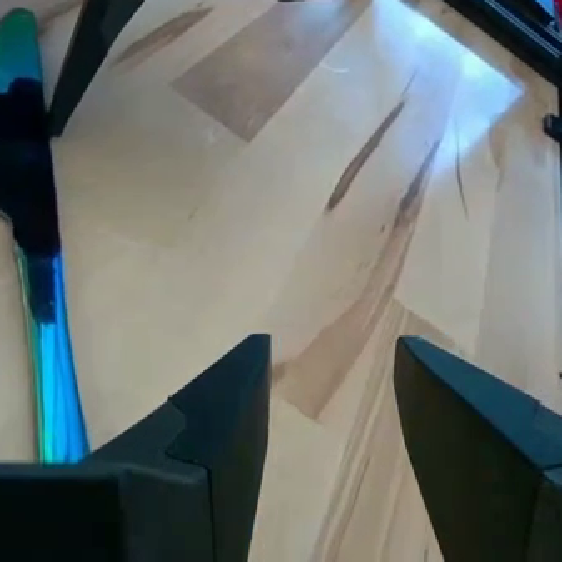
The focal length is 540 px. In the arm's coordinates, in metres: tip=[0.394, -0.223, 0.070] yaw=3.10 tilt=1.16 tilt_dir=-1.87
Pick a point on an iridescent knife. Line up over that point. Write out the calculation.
Iridescent knife: at (15, 104)
Where the gripper would land: (193, 468)
Error right in the image ≈ -0.084 m
Error up in the image ≈ 0.113 m
Image right, in the arm's axes = (cos(yaw), sin(yaw)) = (cos(3.10), sin(3.10)) = (-0.999, 0.042)
Image up, in the arm's axes = (-sin(yaw), cos(yaw)) = (-0.042, -0.999)
Move = error right · image right + error up · image up = -0.084 · (-0.999, 0.042) + 0.113 · (-0.042, -0.999) = (0.079, -0.116) m
Target = tip + move = (0.394, -0.223) + (0.079, -0.116) = (0.473, -0.339) m
Distance to move = √(0.079² + (-0.116)²) = 0.140 m
Already lined up (within 0.02 m)? 0.140 ≥ 0.02, so no
